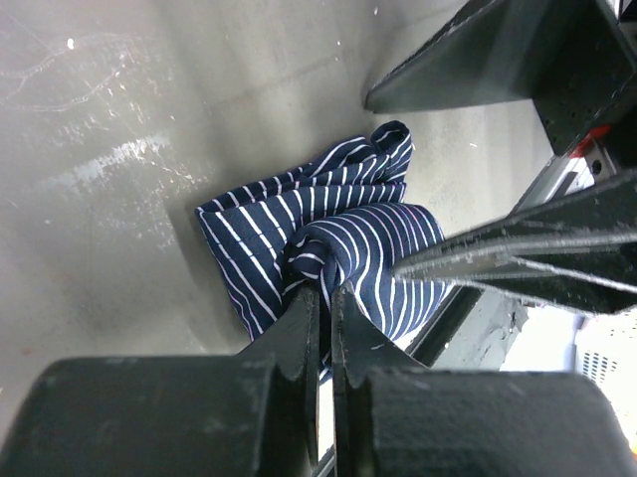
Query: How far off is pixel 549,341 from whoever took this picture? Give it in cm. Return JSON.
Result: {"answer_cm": 54.4}
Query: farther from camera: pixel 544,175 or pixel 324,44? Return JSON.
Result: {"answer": "pixel 544,175"}
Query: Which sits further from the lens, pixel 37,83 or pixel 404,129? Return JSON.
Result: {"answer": "pixel 404,129"}
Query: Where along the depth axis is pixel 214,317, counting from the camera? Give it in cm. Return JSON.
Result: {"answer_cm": 14.4}
